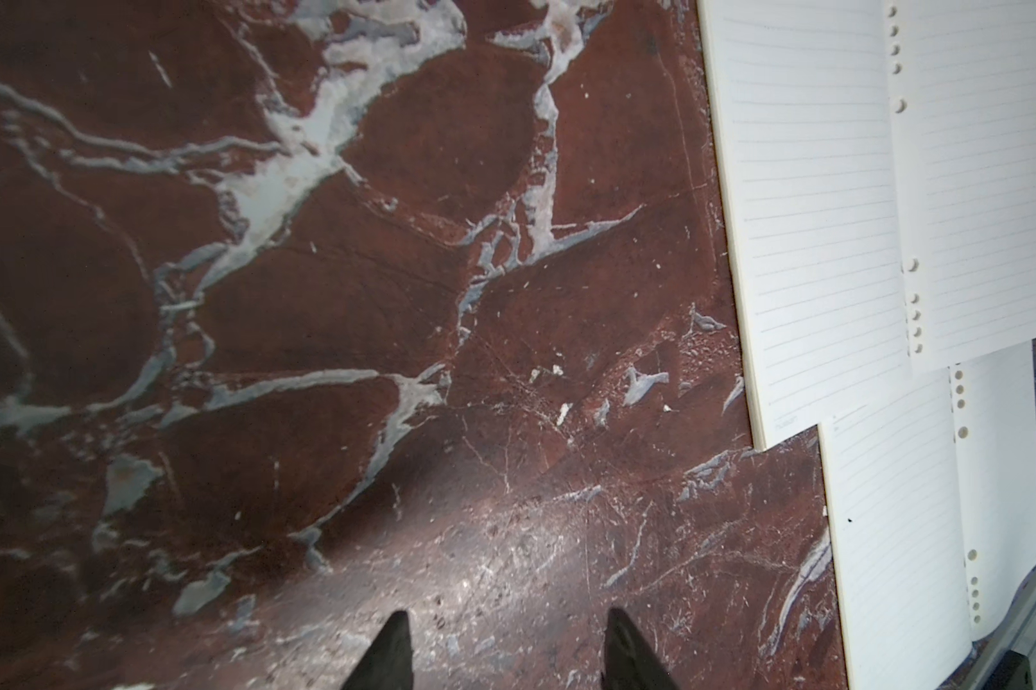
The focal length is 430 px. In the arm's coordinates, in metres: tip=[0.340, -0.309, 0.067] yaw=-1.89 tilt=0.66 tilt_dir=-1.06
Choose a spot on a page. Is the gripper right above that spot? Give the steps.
Page: at (792, 57)
Where the gripper would land: (435, 550)
Offset right in the picture ~ 0.179 m
Offset up in the picture ~ 0.199 m
Picture right, in the arm's axes = (cos(yaw), sin(yaw)) = (cos(-1.89), sin(-1.89)) = (-0.314, -0.949)
Picture up, in the arm's axes = (-sin(yaw), cos(yaw)) = (0.949, -0.314)
Move = offset right * picture right + offset up * picture up = 0.179 * (-0.314, -0.949) + 0.199 * (0.949, -0.314) = (0.133, -0.232) m
New position = tip + move = (0.340, -0.309) + (0.133, -0.232) = (0.473, -0.541) m
Distance to move = sqrt(0.133**2 + (-0.232)**2) = 0.267 m
Lined up (within 0.02 m)? 0.267 >= 0.02, so no
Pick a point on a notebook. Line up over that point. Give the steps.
Notebook: at (899, 118)
Where the gripper would land: (435, 550)
Offset right in the picture ~ 0.280 m
Offset up in the picture ~ 0.195 m
Picture right, in the arm's axes = (cos(yaw), sin(yaw)) = (cos(-1.89), sin(-1.89)) = (-0.314, -0.949)
Picture up, in the arm's axes = (-sin(yaw), cos(yaw)) = (0.949, -0.314)
Move = offset right * picture right + offset up * picture up = 0.280 * (-0.314, -0.949) + 0.195 * (0.949, -0.314) = (0.097, -0.327) m
New position = tip + move = (0.340, -0.309) + (0.097, -0.327) = (0.437, -0.636) m
Distance to move = sqrt(0.097**2 + (-0.327)**2) = 0.341 m
Lined up before moving (within 0.02 m)? 0.341 >= 0.02, so no
